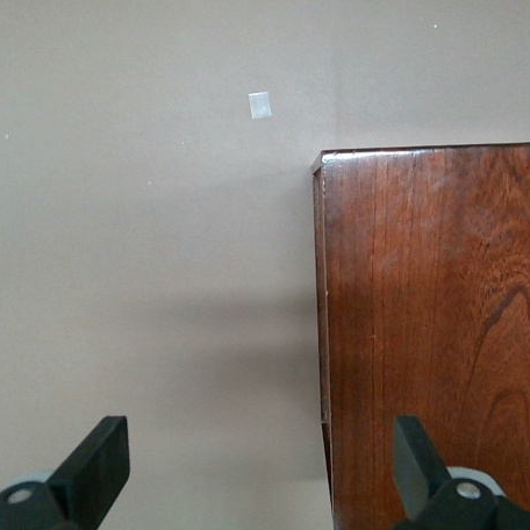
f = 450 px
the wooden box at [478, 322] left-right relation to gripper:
Right.
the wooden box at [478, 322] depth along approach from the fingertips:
20.5 centimetres.
